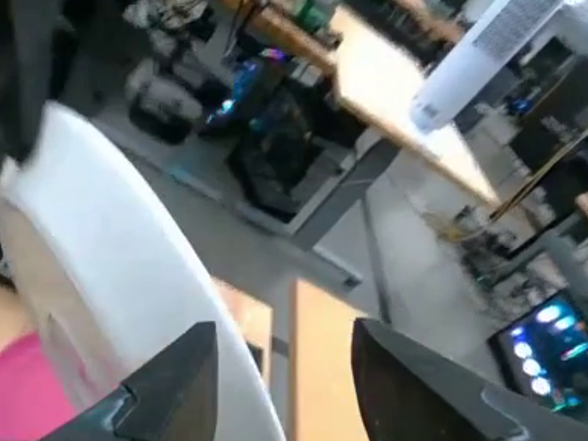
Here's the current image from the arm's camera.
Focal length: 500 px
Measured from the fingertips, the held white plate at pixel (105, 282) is 0.072 meters away.
